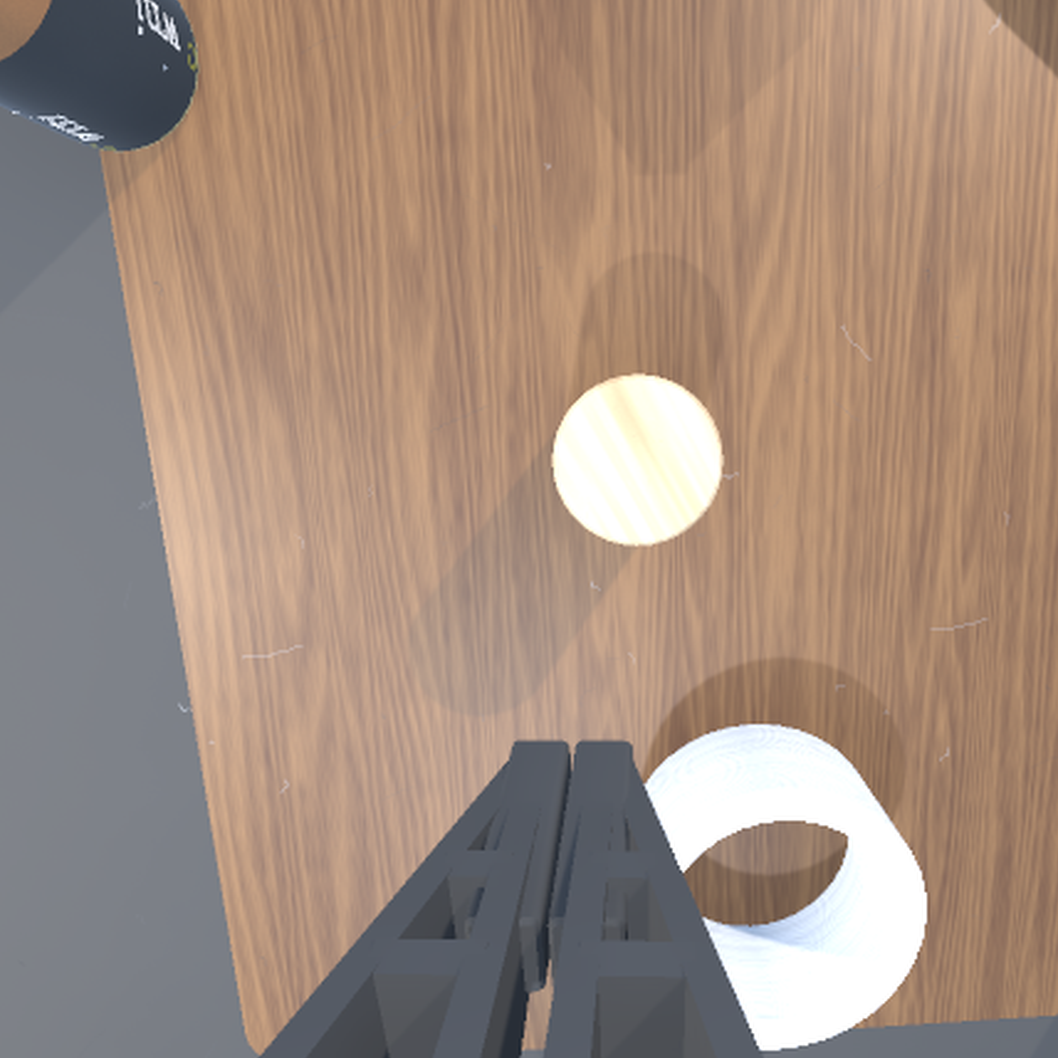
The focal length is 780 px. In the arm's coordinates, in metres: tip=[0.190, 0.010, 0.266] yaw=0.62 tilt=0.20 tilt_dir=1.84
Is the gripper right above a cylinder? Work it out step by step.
Cylinder: pixel (636, 461)
Where the gripper would land: (589, 524)
Error right in the image ≈ 0.013 m
Error up in the image ≈ 0.027 m
Image right, in the arm's axes = (cos(yaw), sin(yaw)) = (cos(0.62), sin(0.62)) = (0.814, 0.581)
Image up, in the arm's axes = (-sin(yaw), cos(yaw)) = (-0.581, 0.814)
Move = error right × image right + error up × image up = 0.013 × (0.814, 0.581) + 0.027 × (-0.581, 0.814) = (-0.005, 0.030) m
Goal = tip + move = (0.190, 0.010) + (-0.005, 0.030) = (0.185, 0.040) m
Length of the move = √((-0.005)² + 0.030²) = 0.030 m
Lined up (within 0.02 m)? 0.030 ≥ 0.02, so no
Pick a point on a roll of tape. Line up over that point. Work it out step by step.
Roll of tape: pixel (836, 933)
Where the gripper would land: (589, 524)
Error right in the image ≈ 0.089 m
Error up in the image ≈ -0.149 m
Image right, in the arm's axes = (cos(yaw), sin(yaw)) = (cos(0.62), sin(0.62)) = (0.814, 0.581)
Image up, in the arm's axes = (-sin(yaw), cos(yaw)) = (-0.581, 0.814)
Move = error right × image right + error up × image up = 0.089 × (0.814, 0.581) + (-0.149) × (-0.581, 0.814) = (0.159, -0.070) m
Goal = tip + move = (0.190, 0.010) + (0.159, -0.070) = (0.349, -0.060) m
Length of the move = √(0.159² + (-0.070)²) = 0.174 m
Lined up to begin with (within 0.02 m)? 0.174 ≥ 0.02, so no
